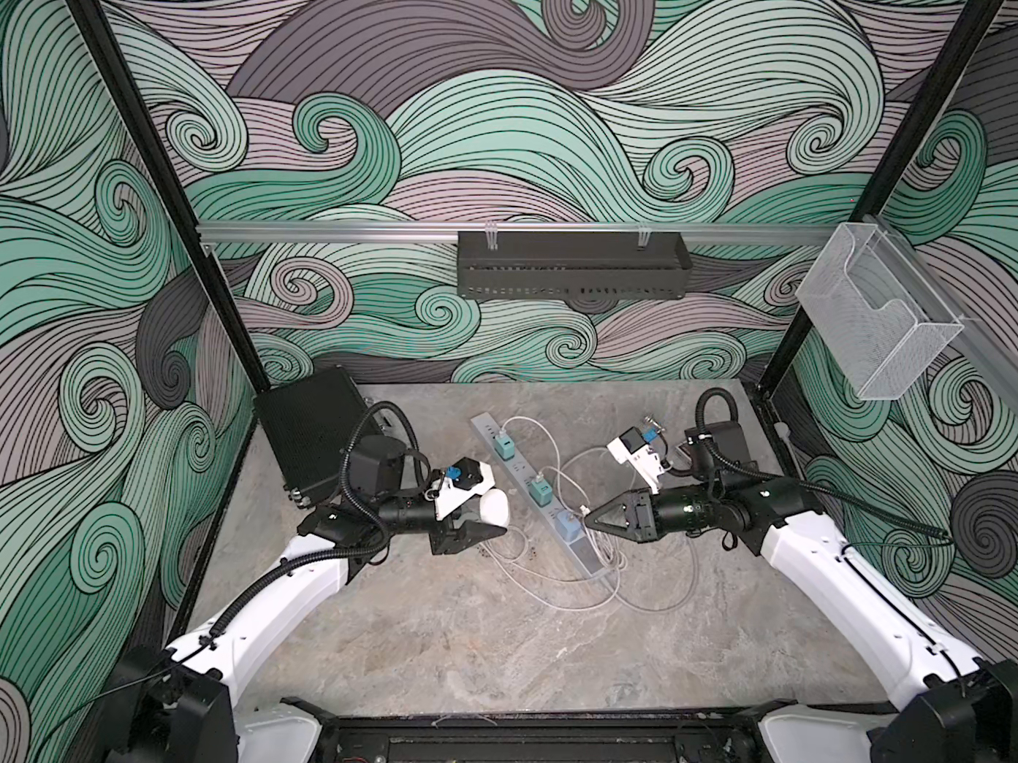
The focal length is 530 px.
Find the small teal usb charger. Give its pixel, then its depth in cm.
(506, 449), 103.5 cm
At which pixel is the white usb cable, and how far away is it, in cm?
(619, 576), 93.0 cm
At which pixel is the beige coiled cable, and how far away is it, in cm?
(609, 608), 89.9 cm
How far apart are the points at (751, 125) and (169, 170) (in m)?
0.954
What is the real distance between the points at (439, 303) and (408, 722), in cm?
77.6
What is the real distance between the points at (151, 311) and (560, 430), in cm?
79.9
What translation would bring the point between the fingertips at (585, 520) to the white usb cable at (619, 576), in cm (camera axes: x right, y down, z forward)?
9.3, 13.0, 19.3
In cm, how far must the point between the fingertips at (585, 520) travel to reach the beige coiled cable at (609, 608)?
25.0
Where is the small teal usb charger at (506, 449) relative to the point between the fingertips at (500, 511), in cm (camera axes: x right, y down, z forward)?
1.5, -7.8, 27.7
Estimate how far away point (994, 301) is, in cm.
71.9
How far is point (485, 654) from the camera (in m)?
0.850
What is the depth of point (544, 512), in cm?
98.1
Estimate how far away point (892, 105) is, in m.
0.821
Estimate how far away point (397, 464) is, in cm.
64.6
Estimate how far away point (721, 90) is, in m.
0.818
